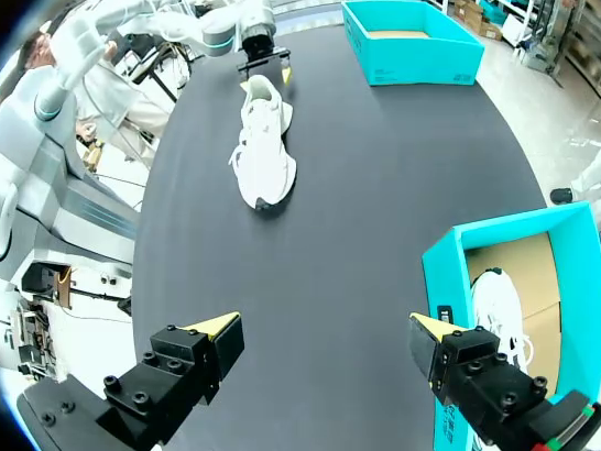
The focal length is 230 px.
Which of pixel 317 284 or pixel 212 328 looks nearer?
pixel 212 328

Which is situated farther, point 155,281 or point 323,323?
point 155,281

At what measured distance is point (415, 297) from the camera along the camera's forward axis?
1.010 feet

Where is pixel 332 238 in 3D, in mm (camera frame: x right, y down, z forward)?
(53, 21, 374)

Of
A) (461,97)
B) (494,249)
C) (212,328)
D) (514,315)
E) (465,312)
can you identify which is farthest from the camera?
(461,97)

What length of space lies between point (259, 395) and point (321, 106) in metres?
0.602

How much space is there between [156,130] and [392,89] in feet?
4.367

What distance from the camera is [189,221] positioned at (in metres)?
0.470

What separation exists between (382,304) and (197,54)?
2.354 meters

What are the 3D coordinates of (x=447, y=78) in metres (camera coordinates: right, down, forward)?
(0.355, -0.380, 0.408)

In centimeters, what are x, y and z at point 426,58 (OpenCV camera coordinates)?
(27.2, -38.9, 36.8)

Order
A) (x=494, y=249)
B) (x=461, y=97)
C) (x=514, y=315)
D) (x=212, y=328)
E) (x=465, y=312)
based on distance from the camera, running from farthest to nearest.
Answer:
(x=461, y=97) > (x=494, y=249) > (x=514, y=315) > (x=465, y=312) > (x=212, y=328)

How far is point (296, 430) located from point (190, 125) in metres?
0.790

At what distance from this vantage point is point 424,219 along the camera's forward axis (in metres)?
0.342

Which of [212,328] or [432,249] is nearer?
[212,328]

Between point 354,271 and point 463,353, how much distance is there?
295 mm

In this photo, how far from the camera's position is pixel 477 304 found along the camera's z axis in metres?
0.231

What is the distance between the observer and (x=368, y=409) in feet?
0.873

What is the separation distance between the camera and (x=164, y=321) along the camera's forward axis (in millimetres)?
411

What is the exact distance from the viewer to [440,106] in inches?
16.00

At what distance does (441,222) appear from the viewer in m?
0.332

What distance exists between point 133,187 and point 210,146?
1126 mm

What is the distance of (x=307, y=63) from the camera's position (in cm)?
56.7
